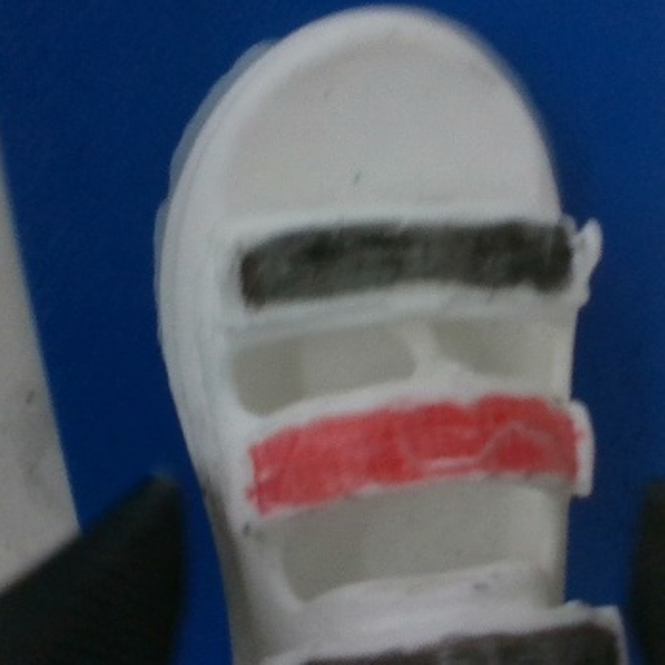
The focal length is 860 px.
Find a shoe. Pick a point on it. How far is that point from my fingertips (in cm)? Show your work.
Where the fingertips would meet: at (399, 558), depth ≈ 11.9 cm
Shoe: at (379, 169), depth ≈ 11.8 cm
Forward = object depth - fingertip depth = 11.8 - 11.9 = -0.1 cm
Right of the fingertips ≈ -0.3 cm
Down from the fingertips ≈ -5.3 cm
Total distance = √(forward² + right² + down²) = √((-0.1)² + (-0.3)² + (-5.3)²) = 5.3 cm
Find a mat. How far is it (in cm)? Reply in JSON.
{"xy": [75, 207], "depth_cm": 12.9}
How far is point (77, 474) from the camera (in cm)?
13.9
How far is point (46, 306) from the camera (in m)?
0.132
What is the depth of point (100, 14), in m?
0.124
